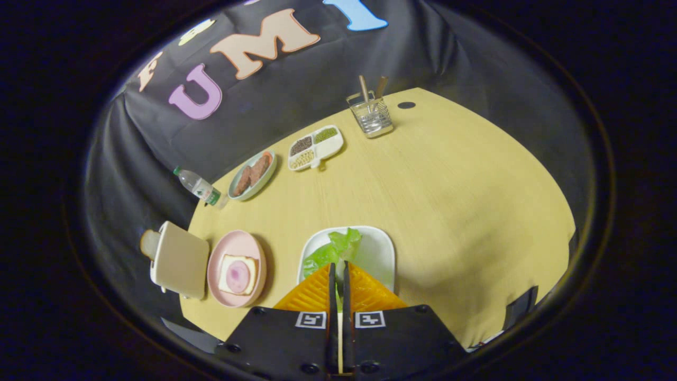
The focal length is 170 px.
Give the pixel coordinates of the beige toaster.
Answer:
(179,260)

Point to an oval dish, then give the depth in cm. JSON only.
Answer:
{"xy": [253, 175], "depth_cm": 51.0}

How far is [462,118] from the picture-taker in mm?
330

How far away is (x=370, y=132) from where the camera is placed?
1.283ft

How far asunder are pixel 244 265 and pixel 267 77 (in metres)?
0.778

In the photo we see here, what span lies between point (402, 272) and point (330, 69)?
777mm

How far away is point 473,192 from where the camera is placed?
223 millimetres

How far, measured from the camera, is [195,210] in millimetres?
667

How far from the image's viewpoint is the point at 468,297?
0.441ft

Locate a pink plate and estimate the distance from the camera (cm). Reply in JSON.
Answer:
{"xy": [236, 243], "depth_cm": 35.0}

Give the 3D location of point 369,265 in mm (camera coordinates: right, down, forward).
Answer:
(36, 106, 220)

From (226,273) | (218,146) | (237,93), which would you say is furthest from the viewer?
(218,146)

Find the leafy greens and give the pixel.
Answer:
(334, 251)

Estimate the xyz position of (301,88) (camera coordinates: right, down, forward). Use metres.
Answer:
(-0.174, -0.524, 0.576)

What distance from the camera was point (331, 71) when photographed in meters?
0.516

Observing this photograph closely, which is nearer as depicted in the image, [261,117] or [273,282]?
[273,282]

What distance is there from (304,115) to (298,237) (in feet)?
2.086

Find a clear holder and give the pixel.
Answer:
(371, 114)

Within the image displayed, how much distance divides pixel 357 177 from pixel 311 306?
0.296 m

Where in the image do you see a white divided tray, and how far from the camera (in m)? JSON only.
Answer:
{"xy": [316, 148], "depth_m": 0.453}

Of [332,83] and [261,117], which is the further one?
[261,117]

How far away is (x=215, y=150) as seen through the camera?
70.5 cm

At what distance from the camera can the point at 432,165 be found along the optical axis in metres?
0.289
